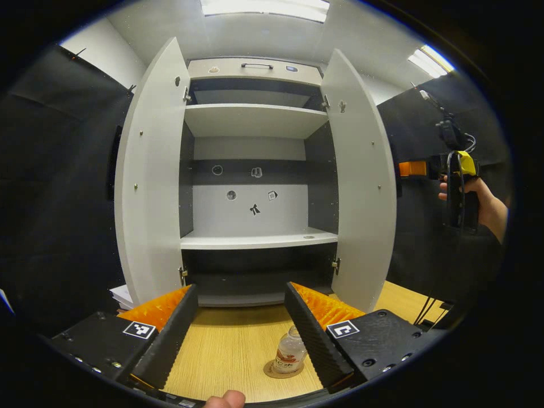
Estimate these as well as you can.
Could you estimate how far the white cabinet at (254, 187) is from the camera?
around 0.728 metres
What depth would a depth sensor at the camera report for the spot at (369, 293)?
around 0.343 metres
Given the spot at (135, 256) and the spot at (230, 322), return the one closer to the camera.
the spot at (135, 256)
